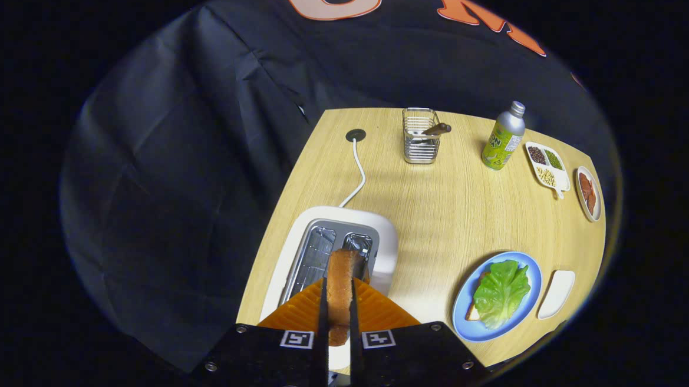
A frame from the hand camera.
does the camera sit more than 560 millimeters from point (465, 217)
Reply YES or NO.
NO
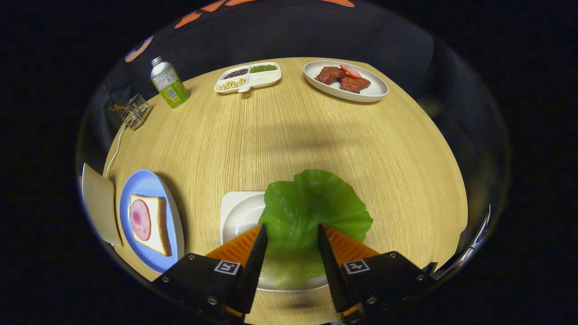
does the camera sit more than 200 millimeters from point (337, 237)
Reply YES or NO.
NO
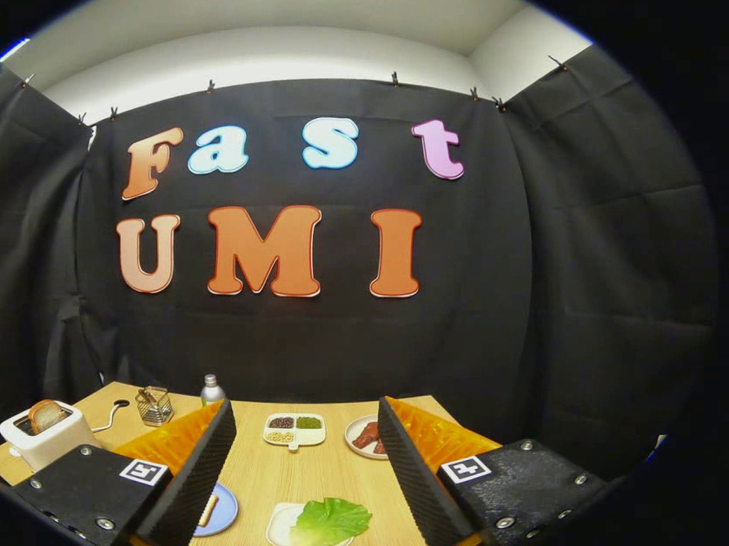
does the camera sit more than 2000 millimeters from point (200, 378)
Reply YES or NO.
NO
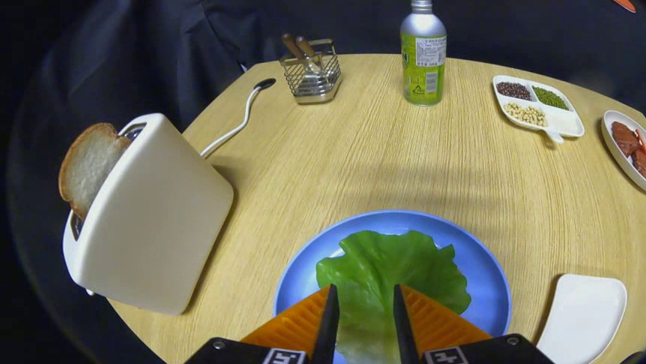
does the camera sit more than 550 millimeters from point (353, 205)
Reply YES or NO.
NO
